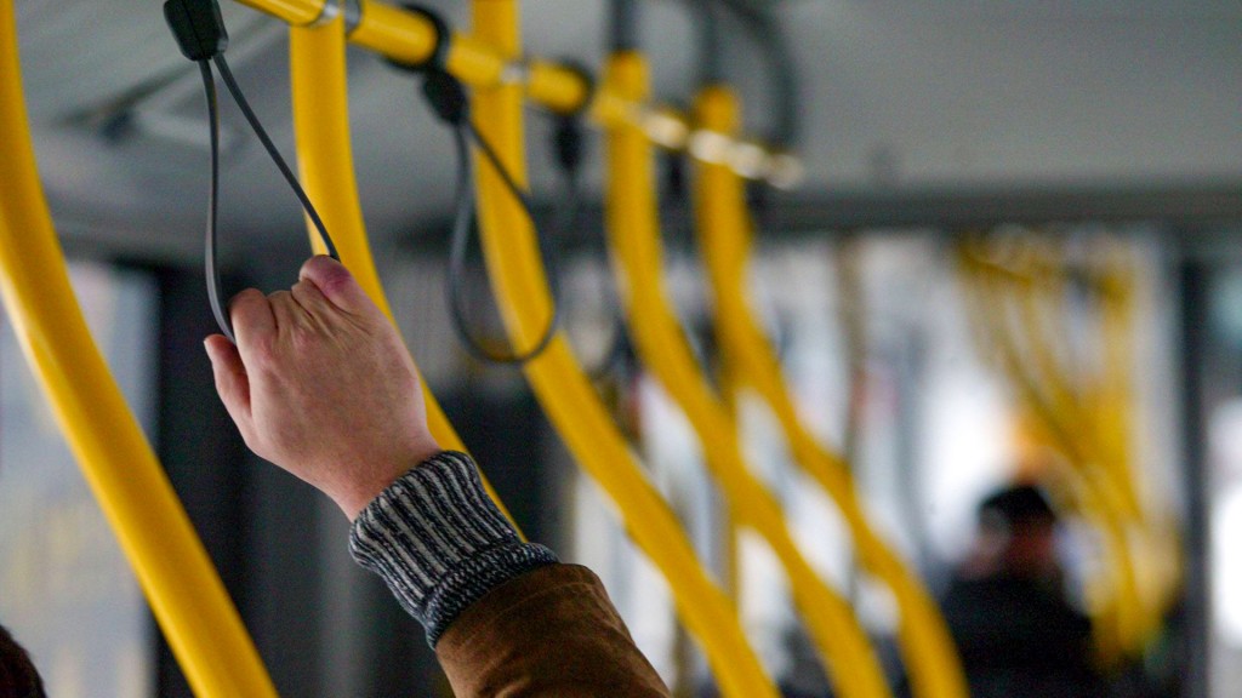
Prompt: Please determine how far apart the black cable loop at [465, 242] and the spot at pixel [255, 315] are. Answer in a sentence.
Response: That's roughly 0.402 meters.

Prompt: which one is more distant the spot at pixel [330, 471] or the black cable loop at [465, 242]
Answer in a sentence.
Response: The black cable loop at [465, 242] is further away.

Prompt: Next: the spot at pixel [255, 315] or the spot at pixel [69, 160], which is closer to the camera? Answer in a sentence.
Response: It's the spot at pixel [255, 315].

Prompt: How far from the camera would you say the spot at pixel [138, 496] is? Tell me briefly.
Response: 0.828 meters.

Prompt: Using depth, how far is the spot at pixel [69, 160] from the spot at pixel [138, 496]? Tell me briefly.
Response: approx 0.588 meters

